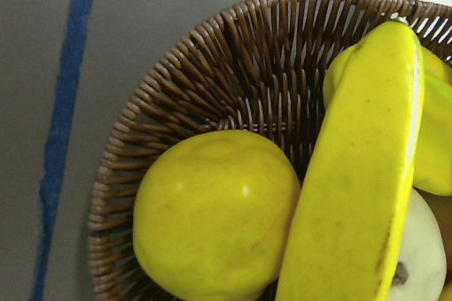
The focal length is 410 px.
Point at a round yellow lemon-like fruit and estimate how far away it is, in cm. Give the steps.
Position in the image: (217, 196)
Opposite edges: (136, 198), (287, 237)
Apparent size = sqrt((287 - 136)^2 + (237 - 198)^2) = 156 px
Actual size ≈ 6.0 cm
Distance from the camera = focal length * actual size / apparent size = 410 * 6.0 / 156 = 15.8 cm
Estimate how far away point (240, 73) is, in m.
0.210
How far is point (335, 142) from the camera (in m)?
0.148
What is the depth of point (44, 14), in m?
0.197
